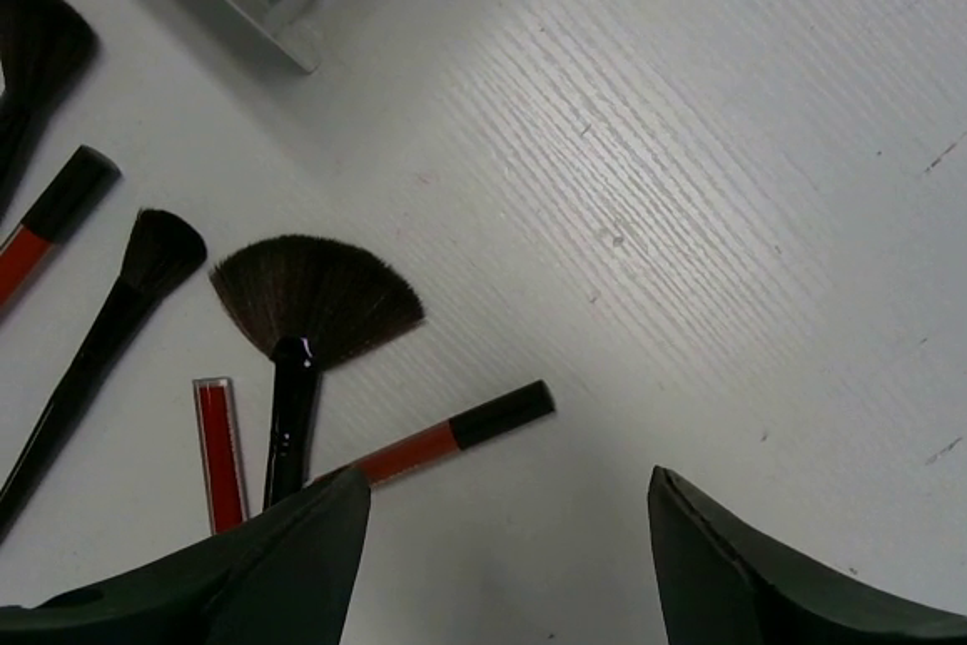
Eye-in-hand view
If this photo were printed on thin paper and viewed through the back against a light, would the fan brush at x=45, y=42 appear to the right or left of the black brush at x=318, y=301? right
In a mirrored, selfie-style preview of this shot, which way from the red lip gloss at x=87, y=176 is the black brush at x=318, y=301: right or left? left
Drag the red lip gloss horizontally toward the nearest side edge of the frame. Which of its sides is at the back, left or right? right
To drag a selection box from the center of the red lip gloss to the center of the black brush at x=318, y=301 in top-origin pixel coordinates, would the y displacement be negative or positive? positive
